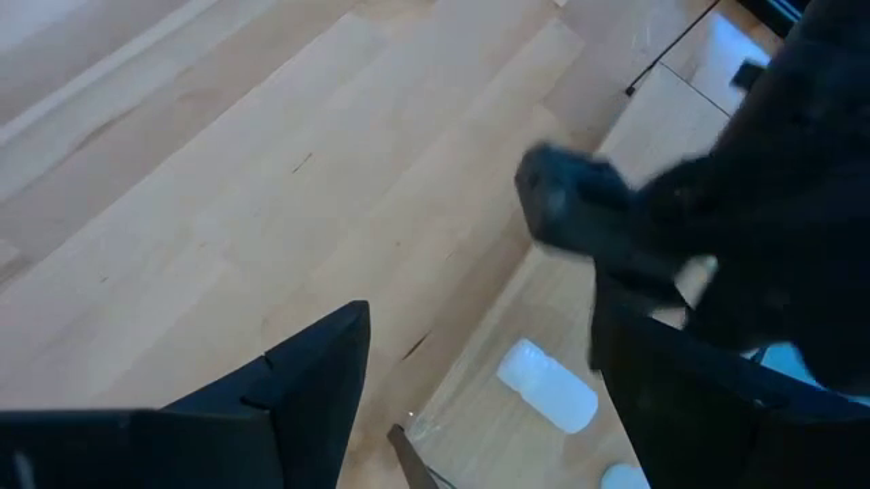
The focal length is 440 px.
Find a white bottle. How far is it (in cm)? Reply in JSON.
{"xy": [560, 395], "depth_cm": 28.3}
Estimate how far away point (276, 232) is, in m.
0.338
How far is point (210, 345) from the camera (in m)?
0.308
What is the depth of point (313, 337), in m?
0.082
